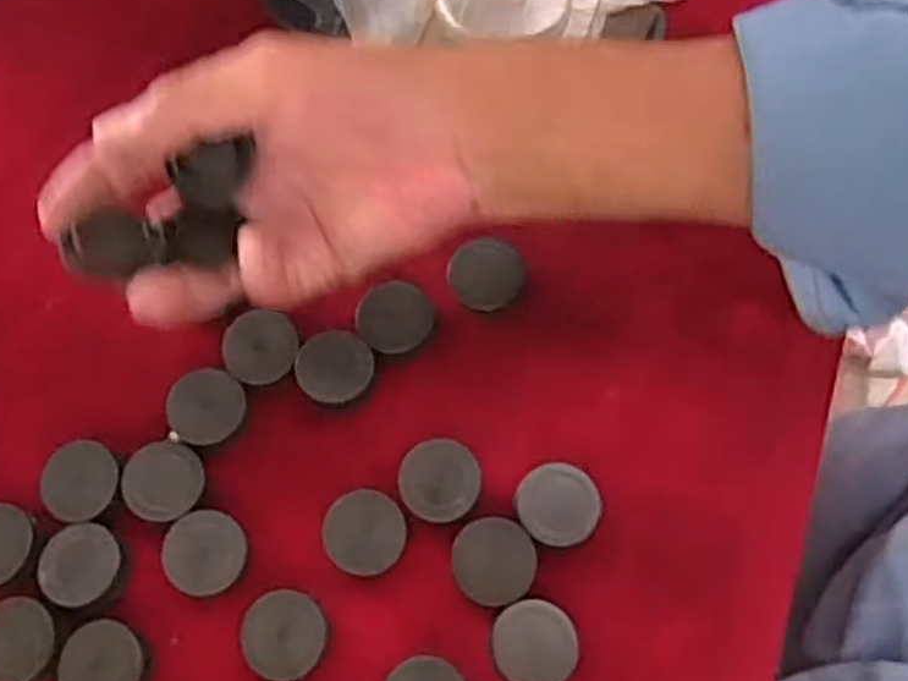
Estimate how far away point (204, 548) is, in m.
0.371
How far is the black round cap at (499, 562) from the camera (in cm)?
36.7
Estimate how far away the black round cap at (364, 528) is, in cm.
37.5
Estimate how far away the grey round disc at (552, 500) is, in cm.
38.0
